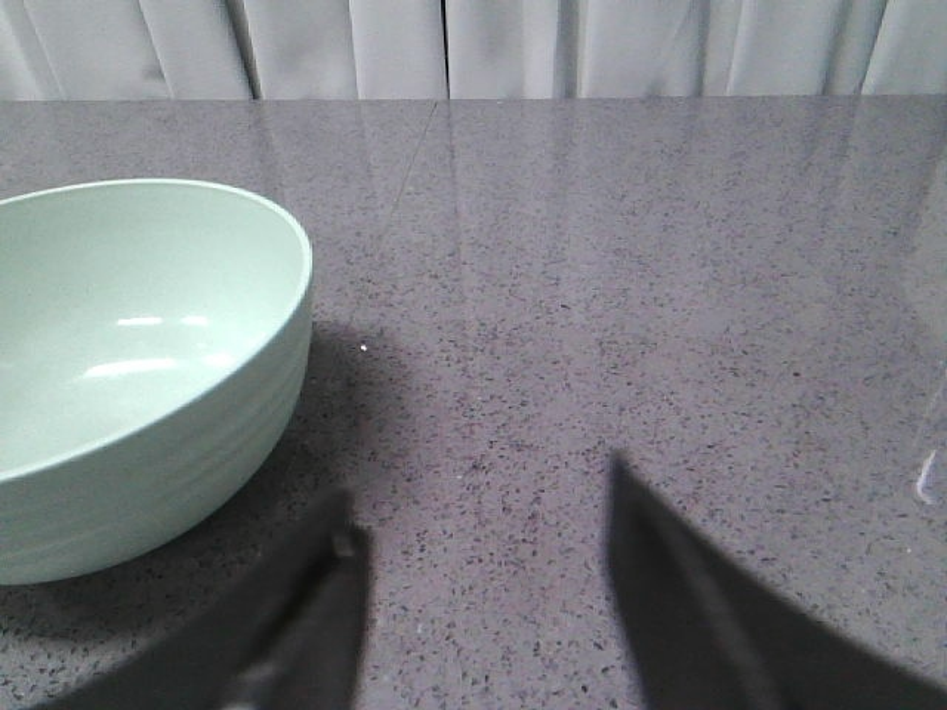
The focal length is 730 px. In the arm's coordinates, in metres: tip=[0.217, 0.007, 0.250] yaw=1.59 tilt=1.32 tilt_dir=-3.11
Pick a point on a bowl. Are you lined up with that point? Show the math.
Bowl: pixel (141, 357)
Spot straight below the gripper: below the picture
Error right in the picture ≈ -0.175 m
Error up in the picture ≈ 0.217 m
Picture right, in the arm's axes = (cos(yaw), sin(yaw)) = (cos(1.59), sin(1.59)) = (-0.019, 1.000)
Picture up, in the arm's axes = (-sin(yaw), cos(yaw)) = (-1.000, -0.019)
Move = error right × picture right + error up × picture up = -0.175 × (-0.019, 1.000) + 0.217 × (-1.000, -0.019) = (-0.214, -0.179) m
Goal = tip + move = (0.217, 0.007) + (-0.214, -0.179) = (0.003, -0.172) m
Length of the move = √((-0.214)² + (-0.179)²) = 0.279 m
Lined up (within 0.02 m)? 0.279 ≥ 0.02, so no
